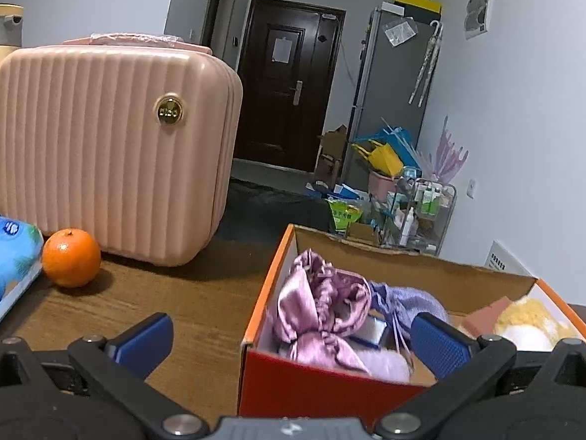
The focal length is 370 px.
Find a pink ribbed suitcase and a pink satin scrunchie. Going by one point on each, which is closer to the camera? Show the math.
Pink ribbed suitcase: pixel (113, 133), depth: about 33.6 cm
Pink satin scrunchie: pixel (324, 301), depth: about 24.6 cm
Comparison: 24.6 < 33.6
Answer: pink satin scrunchie
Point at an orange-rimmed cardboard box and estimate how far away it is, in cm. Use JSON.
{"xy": [276, 387], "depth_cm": 20.8}
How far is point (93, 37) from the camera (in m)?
0.378
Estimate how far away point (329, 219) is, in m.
1.146
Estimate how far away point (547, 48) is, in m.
1.062
